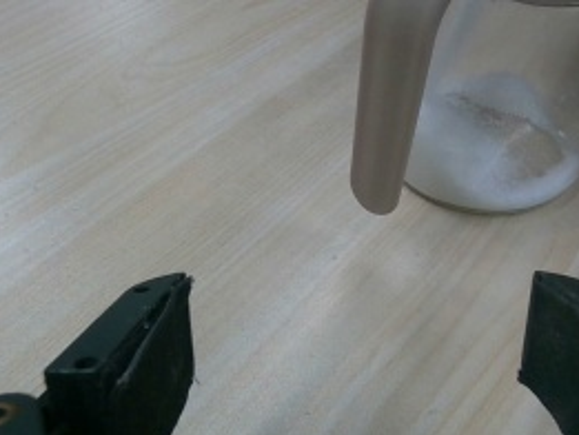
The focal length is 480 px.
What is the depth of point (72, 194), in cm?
18.4
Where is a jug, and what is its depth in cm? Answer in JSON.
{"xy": [482, 116], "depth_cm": 20.7}
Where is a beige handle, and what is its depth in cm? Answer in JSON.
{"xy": [402, 23], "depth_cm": 10.3}
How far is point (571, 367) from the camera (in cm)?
8.2
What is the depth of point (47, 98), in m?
0.22
